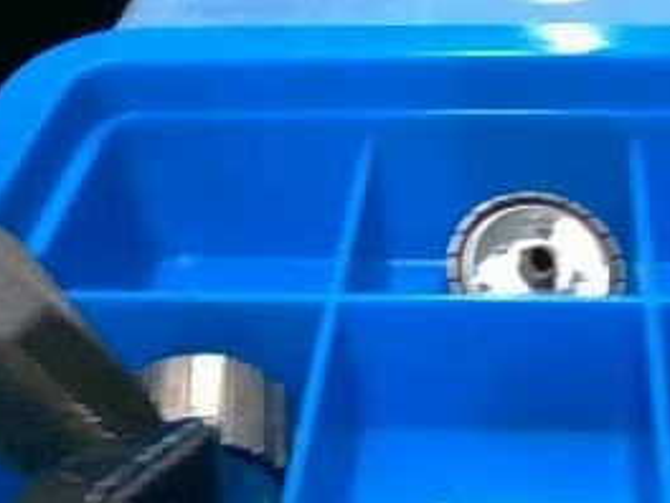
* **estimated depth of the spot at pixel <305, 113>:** 0.19 metres
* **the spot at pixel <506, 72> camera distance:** 0.18 metres
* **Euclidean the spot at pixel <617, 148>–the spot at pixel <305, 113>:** 0.06 metres
